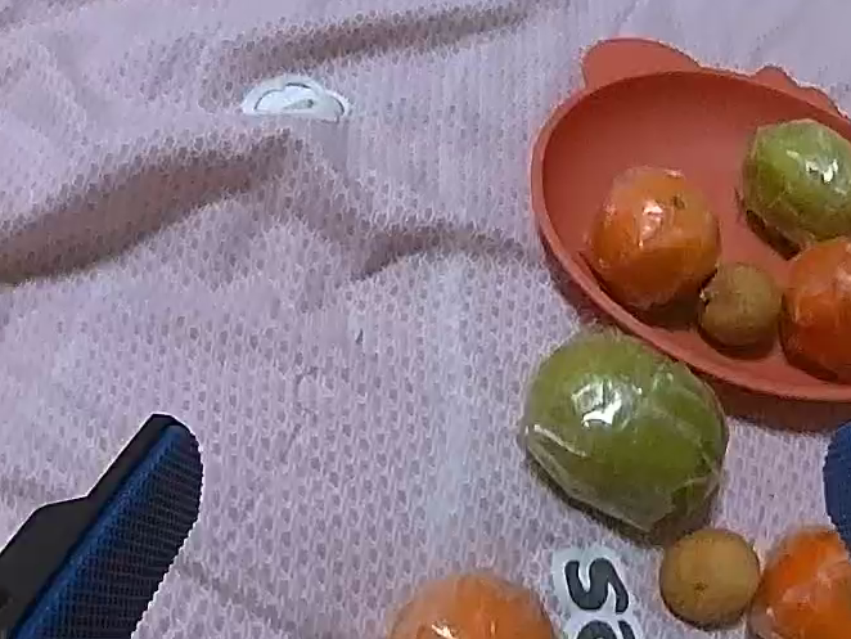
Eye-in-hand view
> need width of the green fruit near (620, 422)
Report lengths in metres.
around 0.054 m
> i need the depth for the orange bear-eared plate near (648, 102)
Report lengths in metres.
around 0.289 m
